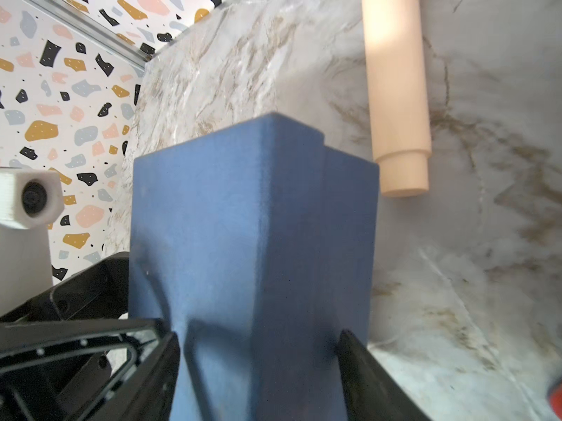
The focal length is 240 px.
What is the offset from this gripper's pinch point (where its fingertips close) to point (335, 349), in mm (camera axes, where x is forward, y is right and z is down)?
(0, 31, 1)

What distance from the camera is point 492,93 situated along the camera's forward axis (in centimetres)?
14.7

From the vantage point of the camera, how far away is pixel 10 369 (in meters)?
0.08

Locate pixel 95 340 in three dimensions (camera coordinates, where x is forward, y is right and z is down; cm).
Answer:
(9.6, -8.2, 5.3)

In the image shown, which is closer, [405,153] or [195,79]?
[405,153]

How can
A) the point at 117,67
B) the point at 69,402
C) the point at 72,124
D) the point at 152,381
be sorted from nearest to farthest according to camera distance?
the point at 152,381 → the point at 69,402 → the point at 72,124 → the point at 117,67

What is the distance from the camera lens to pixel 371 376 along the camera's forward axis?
0.239 feet

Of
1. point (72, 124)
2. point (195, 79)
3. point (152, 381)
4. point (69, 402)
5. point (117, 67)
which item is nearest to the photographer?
point (152, 381)

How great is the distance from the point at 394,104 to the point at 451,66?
0.166 feet

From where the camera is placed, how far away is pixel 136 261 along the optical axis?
13.5 cm

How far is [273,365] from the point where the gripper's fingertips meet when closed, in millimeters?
29

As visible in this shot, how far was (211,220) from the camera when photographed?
0.08 metres

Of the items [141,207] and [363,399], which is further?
[141,207]

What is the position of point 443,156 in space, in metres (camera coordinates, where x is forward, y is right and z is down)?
(0.156, 0.099, -0.031)

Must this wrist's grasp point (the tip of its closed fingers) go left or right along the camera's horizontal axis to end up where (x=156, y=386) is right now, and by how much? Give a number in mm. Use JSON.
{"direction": "left", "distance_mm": 29}

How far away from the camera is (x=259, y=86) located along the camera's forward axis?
27.6 centimetres

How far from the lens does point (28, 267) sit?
0.433 feet

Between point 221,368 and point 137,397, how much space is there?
0.02 m

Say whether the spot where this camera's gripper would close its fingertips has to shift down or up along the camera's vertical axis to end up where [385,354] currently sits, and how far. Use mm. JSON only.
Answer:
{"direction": "down", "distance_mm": 35}

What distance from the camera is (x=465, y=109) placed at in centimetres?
15.3

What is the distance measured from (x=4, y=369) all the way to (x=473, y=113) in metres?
0.26

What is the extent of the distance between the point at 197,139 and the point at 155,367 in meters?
0.07

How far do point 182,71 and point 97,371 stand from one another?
0.45 metres

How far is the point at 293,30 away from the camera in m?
0.26

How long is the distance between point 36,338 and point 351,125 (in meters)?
0.22

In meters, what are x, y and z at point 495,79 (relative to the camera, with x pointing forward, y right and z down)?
(0.147, 0.121, -0.070)

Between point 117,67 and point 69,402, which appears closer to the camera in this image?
point 69,402
